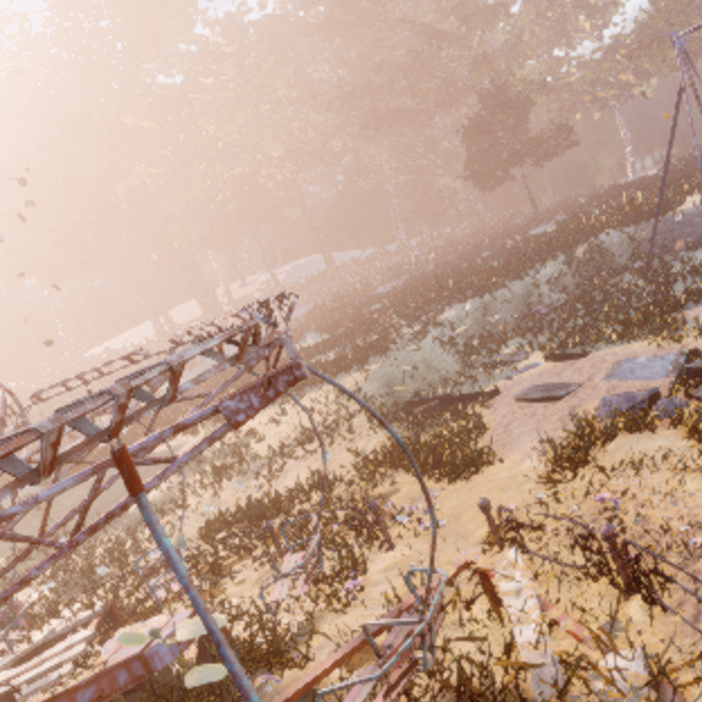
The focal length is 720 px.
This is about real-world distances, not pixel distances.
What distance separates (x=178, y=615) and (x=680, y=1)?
57.3 meters

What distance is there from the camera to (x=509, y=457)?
467 inches

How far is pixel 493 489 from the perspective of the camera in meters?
10.8

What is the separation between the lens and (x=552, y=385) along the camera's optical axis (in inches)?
614

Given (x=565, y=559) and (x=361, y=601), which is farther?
(x=361, y=601)

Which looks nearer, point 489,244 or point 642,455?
point 642,455

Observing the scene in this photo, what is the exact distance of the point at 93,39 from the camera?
202ft

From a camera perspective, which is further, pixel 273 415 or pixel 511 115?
pixel 511 115

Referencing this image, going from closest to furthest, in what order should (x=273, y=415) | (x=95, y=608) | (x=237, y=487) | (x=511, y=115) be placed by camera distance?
(x=95, y=608) → (x=237, y=487) → (x=273, y=415) → (x=511, y=115)

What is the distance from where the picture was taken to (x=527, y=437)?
43.2 feet

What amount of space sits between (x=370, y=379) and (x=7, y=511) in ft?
52.4

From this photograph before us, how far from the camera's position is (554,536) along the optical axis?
8.71 meters

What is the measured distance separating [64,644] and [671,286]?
17.1 m

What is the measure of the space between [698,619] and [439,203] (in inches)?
2425

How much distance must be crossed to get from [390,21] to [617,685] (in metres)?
57.8

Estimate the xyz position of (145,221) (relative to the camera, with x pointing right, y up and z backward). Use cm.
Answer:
(-1680, 1057, -5868)

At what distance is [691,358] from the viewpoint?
1330 cm

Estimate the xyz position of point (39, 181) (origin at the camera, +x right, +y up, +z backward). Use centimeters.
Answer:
(-2452, 1338, -5657)

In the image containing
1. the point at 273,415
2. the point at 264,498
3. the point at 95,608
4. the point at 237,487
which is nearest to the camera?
the point at 95,608

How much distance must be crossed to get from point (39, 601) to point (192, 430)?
30.7 feet

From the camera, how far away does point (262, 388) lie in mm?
3474

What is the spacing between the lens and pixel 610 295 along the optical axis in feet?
68.9

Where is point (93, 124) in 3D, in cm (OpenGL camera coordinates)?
(-2054, 1804, -5729)
